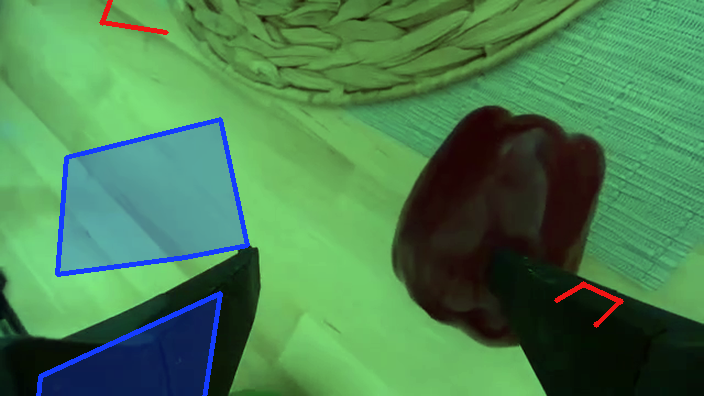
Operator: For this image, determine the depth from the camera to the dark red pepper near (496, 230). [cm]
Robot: 11.4cm
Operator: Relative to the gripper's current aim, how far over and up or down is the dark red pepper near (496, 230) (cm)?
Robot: Right by 3.7cm / up by 0.7cm
